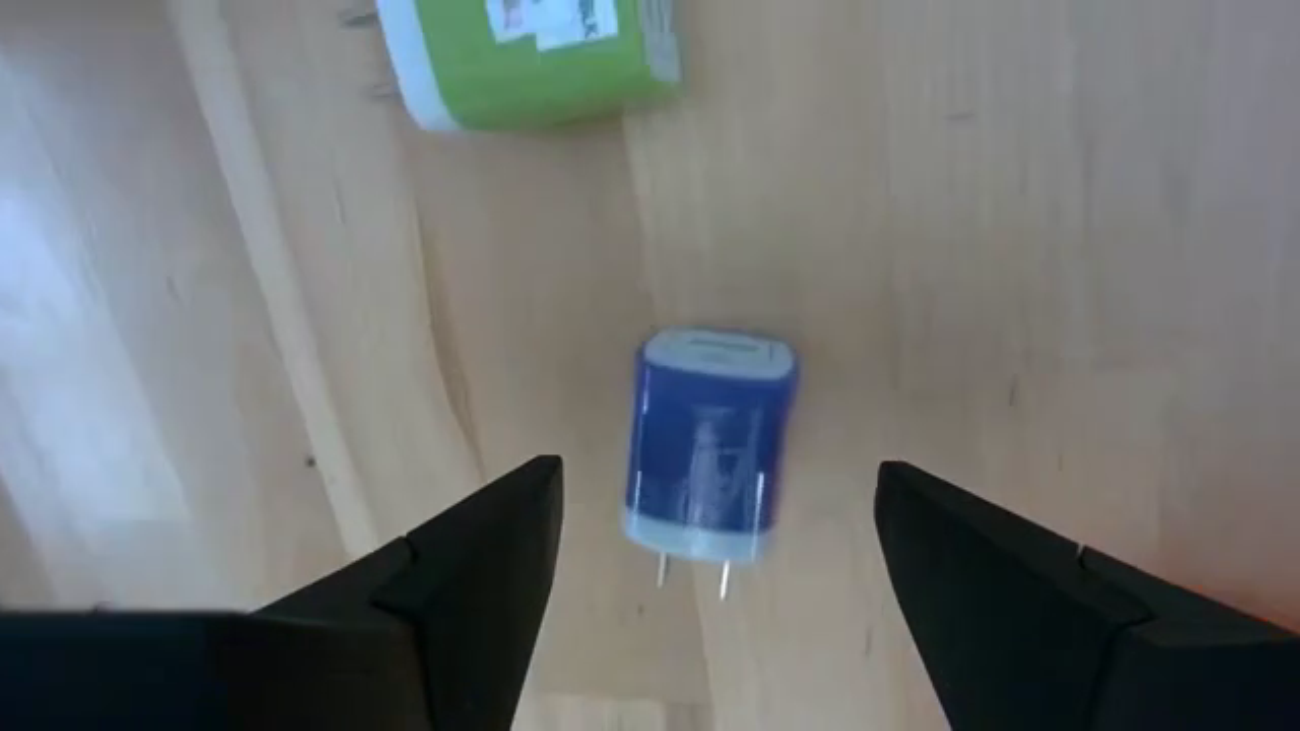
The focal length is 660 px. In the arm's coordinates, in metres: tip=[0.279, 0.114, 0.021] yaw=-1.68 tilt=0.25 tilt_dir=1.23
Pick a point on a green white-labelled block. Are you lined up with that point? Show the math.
Green white-labelled block: pixel (531, 57)
Going straight down, the gripper lands at: (716, 486)
Gap right in the picture ≈ -0.027 m
Gap up in the picture ≈ 0.066 m
Picture right, in the arm's axes = (cos(yaw), sin(yaw)) = (cos(-1.68), sin(-1.68)) = (-0.109, -0.994)
Picture up, in the arm's axes = (-sin(yaw), cos(yaw)) = (0.994, -0.109)
Move = gap right · picture right + gap up · picture up = -0.027 · (-0.109, -0.994) + 0.066 · (0.994, -0.109) = (0.069, 0.020) m
Goal = tip + move = (0.279, 0.114) + (0.069, 0.020) = (0.348, 0.134) m
Distance to move = √(0.069² + 0.020²) = 0.072 m
Lined up (within 0.02 m)? 0.072 ≥ 0.02, so no
